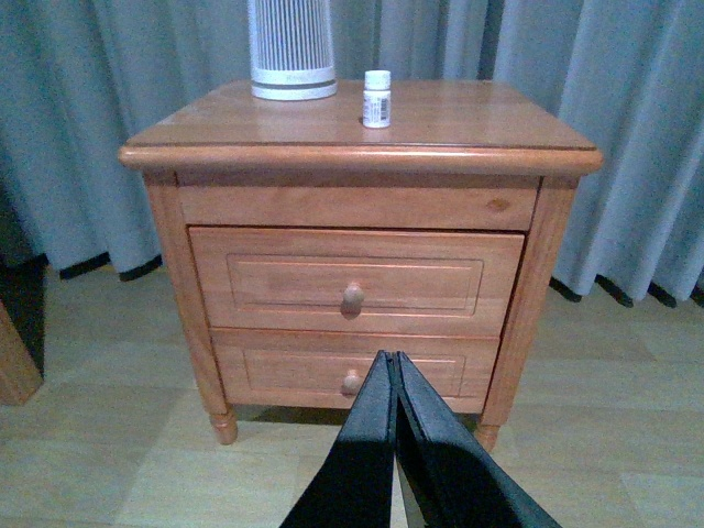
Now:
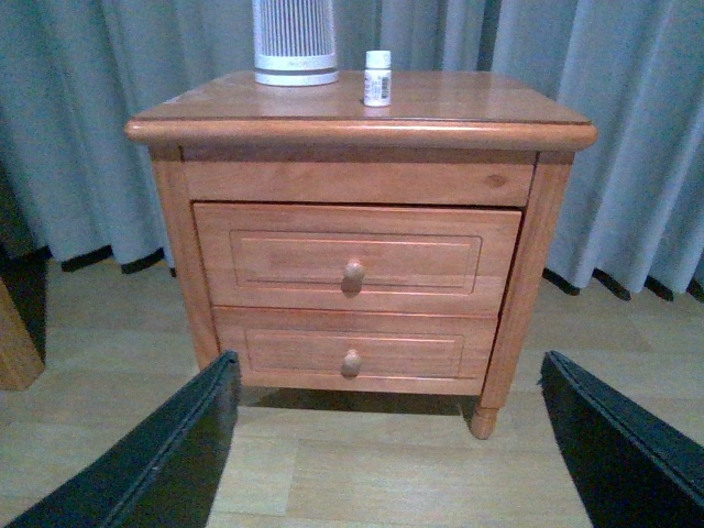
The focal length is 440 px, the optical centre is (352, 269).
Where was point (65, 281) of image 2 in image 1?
[63, 289]
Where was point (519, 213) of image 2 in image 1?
[522, 237]
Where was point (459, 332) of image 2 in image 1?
[460, 353]
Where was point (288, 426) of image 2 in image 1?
[288, 441]
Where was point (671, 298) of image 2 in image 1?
[674, 305]
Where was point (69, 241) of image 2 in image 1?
[66, 249]
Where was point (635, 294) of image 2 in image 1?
[637, 301]
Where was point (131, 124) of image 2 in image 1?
[124, 150]
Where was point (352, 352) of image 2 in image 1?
[352, 372]
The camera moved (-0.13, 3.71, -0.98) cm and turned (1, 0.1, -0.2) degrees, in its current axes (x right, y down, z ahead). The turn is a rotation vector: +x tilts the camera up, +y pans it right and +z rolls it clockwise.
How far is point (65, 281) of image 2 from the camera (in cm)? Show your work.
Same point in image 1: (63, 289)
Lens distortion: small
With the camera's turn undone = (63, 289) rotated by (-1, -0.1, 0.2) degrees = (62, 296)
Parallax in y = 296 - 281 = 15 px
Pixels from centre = 296 - 269 = 27 px
Depth = (focal length × move down - pixels from centre × move ahead) / parallax = (440 × 3.71 - 27 × (-0.98)) / 15 = (1632.4 - (-26.46)) / 15 = 1658.86 / 15 = 110.6 cm
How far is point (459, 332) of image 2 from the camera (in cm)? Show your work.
Same point in image 1: (460, 353)
Lens distortion: small
With the camera's turn undone = (460, 353) rotated by (-1, -0.1, 0.2) degrees = (459, 361)
Parallax in y = 361 - 332 = 29 px
Pixels from centre = 361 - 269 = 92 px
Depth = (focal length × move down - pixels from centre × move ahead) / parallax = (440 × 3.71 - 92 × (-0.98)) / 29 = (1632.4 - (-90.16)) / 29 = 1722.56 / 29 = 59.4 cm
